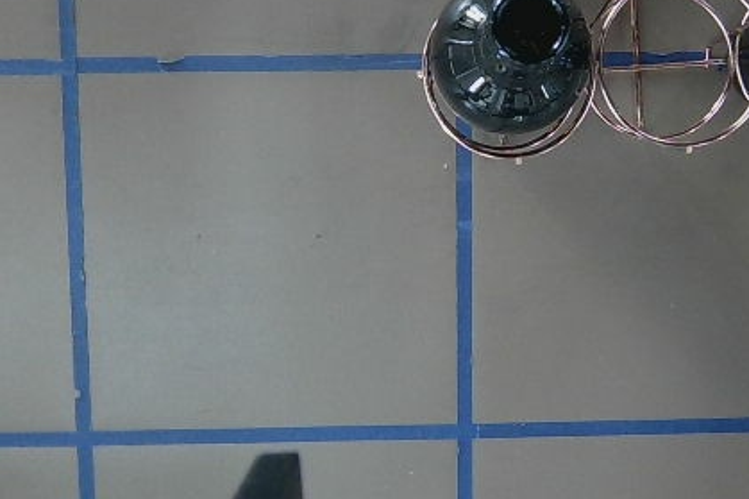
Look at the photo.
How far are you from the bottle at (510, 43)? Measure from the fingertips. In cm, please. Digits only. 14.3
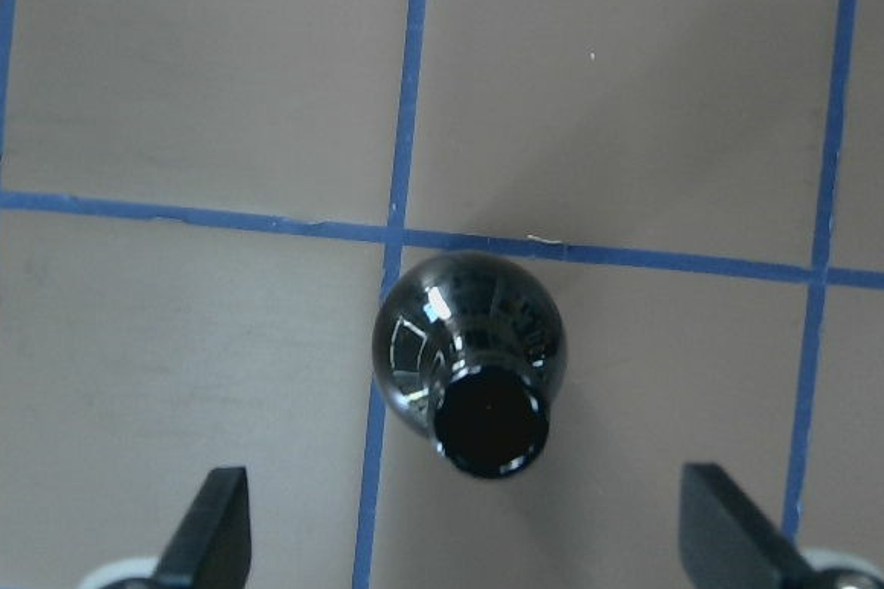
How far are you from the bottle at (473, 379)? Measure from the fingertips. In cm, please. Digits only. 9.0
